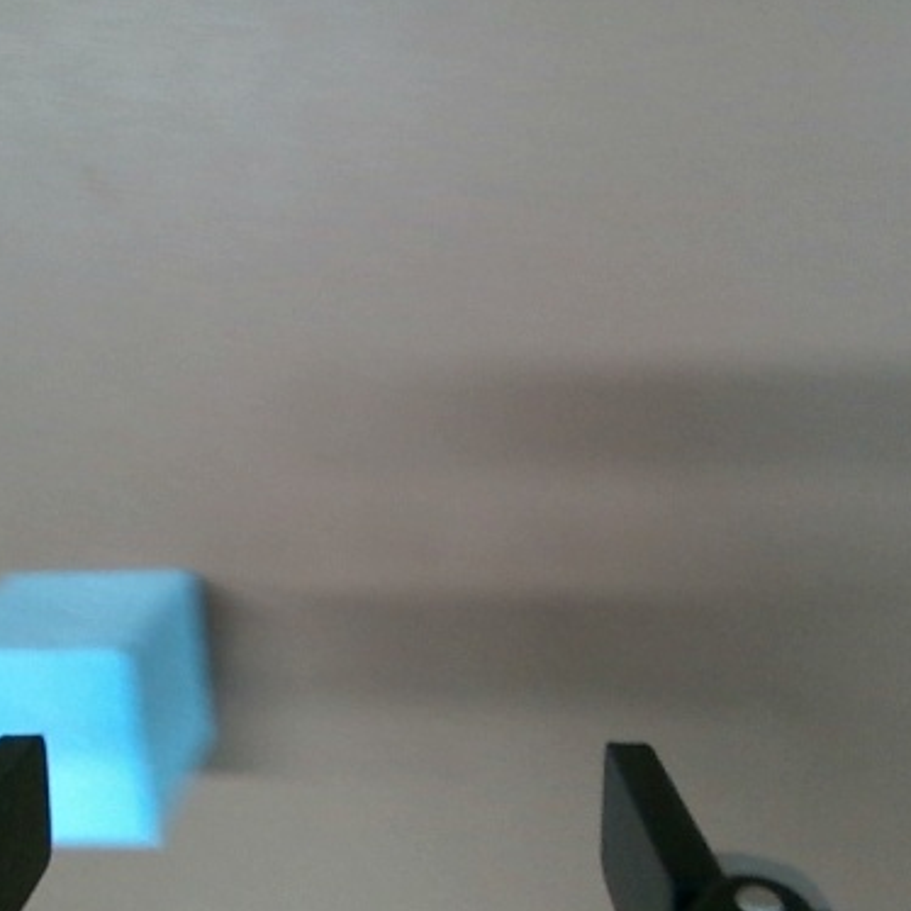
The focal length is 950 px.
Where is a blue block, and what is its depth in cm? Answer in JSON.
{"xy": [76, 705], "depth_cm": 24.4}
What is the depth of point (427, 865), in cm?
32.1
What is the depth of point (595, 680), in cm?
30.3
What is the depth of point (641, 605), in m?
0.30
